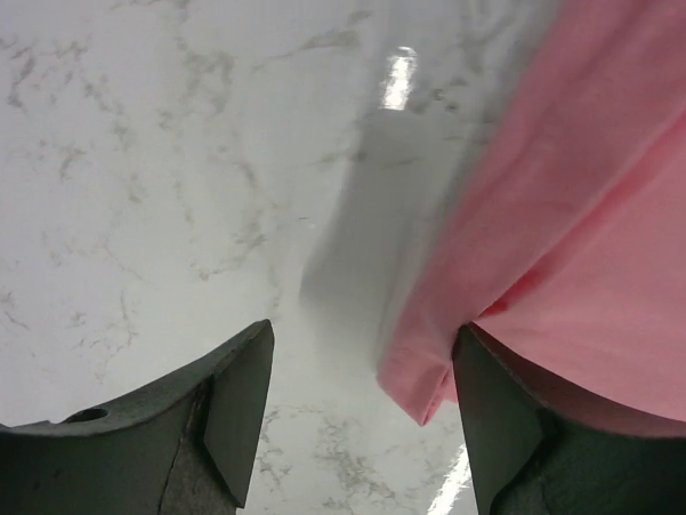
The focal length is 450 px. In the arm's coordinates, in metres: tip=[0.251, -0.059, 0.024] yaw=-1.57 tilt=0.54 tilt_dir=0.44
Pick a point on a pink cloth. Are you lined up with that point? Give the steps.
Pink cloth: at (580, 250)
Going straight down, the gripper lands at: (371, 309)
Gap right in the image ≈ 0.066 m
Gap up in the image ≈ 0.029 m
Image right, in the arm's axes = (cos(yaw), sin(yaw)) = (cos(-1.57), sin(-1.57)) = (0.001, -1.000)
Image up, in the arm's axes = (-sin(yaw), cos(yaw)) = (1.000, 0.001)
Move = gap right × image right + gap up × image up = 0.066 × (0.001, -1.000) + 0.029 × (1.000, 0.001) = (0.029, -0.066) m
Target = tip + move = (0.251, -0.059) + (0.029, -0.066) = (0.280, -0.125) m
Distance to move = √(0.029² + (-0.066)²) = 0.072 m
Lined up (within 0.02 m)? 0.072 ≥ 0.02, so no
